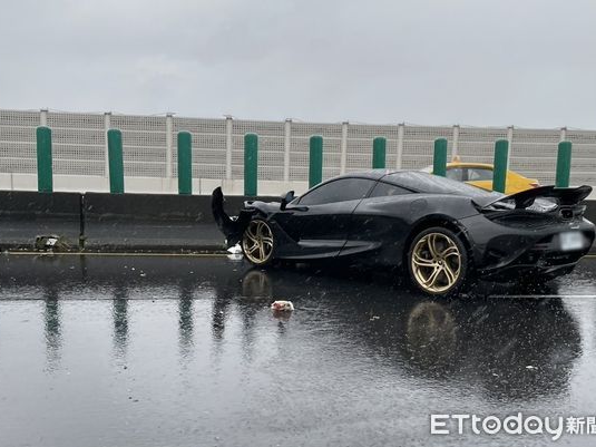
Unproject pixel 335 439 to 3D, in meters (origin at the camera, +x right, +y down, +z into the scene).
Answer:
(0.19, 1.10, 3.17)

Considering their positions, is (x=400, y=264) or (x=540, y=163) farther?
(x=540, y=163)

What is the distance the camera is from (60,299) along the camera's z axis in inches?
245

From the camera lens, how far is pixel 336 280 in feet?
24.2

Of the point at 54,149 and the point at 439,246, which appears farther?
the point at 54,149

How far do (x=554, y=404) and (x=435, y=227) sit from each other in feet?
9.62

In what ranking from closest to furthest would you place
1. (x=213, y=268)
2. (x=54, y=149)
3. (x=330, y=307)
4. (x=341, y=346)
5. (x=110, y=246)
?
(x=341, y=346) → (x=330, y=307) → (x=213, y=268) → (x=110, y=246) → (x=54, y=149)

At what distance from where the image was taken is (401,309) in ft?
19.4

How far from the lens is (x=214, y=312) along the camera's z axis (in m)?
5.78

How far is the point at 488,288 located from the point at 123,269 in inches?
178

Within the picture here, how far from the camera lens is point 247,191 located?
452 inches

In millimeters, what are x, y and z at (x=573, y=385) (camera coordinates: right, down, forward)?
(1754, 1030, 3976)

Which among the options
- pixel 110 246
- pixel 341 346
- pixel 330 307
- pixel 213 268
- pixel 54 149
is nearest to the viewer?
pixel 341 346

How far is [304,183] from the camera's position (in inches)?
694

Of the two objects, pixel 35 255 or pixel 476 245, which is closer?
pixel 476 245

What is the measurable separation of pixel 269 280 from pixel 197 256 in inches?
87.0

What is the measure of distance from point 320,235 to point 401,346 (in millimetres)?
2928

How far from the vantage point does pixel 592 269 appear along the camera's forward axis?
8.46m

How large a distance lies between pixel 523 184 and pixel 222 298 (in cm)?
808

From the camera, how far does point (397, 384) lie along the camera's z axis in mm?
3948

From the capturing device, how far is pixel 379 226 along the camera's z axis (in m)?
6.90

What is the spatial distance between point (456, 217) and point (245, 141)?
588cm

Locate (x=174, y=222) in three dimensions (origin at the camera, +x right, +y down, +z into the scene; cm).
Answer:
(-220, -2, 1110)
